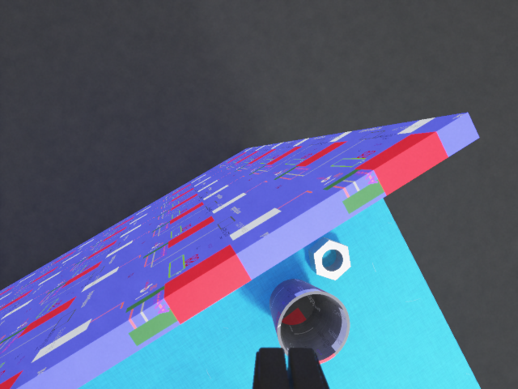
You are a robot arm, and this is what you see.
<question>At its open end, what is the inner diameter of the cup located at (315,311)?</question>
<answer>About 65 mm.</answer>
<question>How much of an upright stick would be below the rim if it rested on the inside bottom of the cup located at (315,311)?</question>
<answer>About 71 mm.</answer>
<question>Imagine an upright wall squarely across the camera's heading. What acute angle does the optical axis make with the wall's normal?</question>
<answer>About 78°.</answer>
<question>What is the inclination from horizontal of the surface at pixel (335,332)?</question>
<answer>About 83°.</answer>
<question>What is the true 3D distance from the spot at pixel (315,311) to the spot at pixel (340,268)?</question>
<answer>About 56 mm.</answer>
